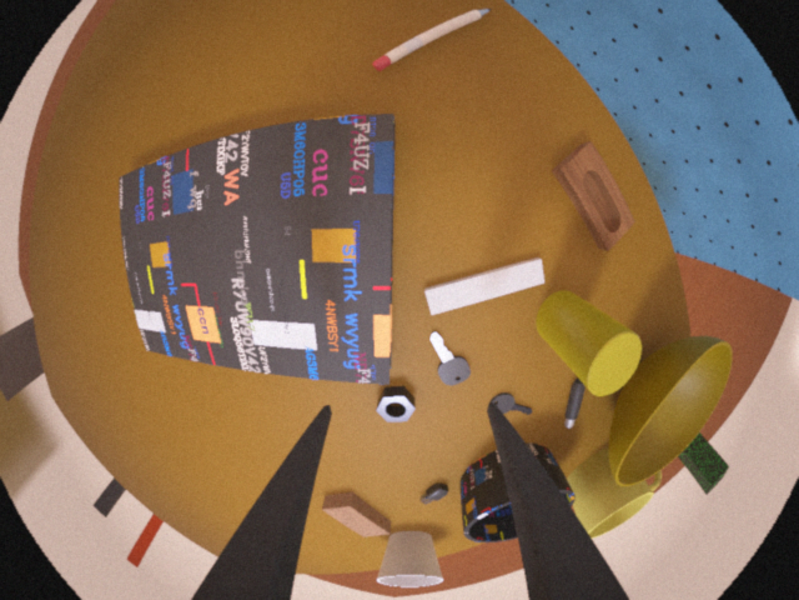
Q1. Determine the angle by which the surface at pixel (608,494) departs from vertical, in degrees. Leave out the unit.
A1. 2

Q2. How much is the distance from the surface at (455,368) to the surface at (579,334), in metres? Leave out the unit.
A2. 0.09

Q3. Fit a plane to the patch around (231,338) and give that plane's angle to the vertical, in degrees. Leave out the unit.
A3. 90

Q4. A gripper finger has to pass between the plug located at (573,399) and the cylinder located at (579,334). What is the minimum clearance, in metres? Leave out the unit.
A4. 0.05

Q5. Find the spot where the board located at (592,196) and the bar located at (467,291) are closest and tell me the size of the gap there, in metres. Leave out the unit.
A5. 0.05

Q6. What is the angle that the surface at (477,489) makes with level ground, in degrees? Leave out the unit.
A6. 87

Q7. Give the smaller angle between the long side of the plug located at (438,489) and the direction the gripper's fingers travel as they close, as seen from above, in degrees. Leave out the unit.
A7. 55

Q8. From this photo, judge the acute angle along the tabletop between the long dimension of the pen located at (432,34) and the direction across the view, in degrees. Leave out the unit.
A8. 38

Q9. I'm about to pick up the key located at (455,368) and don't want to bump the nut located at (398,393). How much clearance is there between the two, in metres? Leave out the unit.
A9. 0.03

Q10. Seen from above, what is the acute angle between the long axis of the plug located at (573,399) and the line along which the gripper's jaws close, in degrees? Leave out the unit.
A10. 82

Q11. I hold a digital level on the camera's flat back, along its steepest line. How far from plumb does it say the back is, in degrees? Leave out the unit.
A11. 71

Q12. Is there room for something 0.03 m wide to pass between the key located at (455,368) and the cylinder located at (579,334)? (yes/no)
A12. Yes

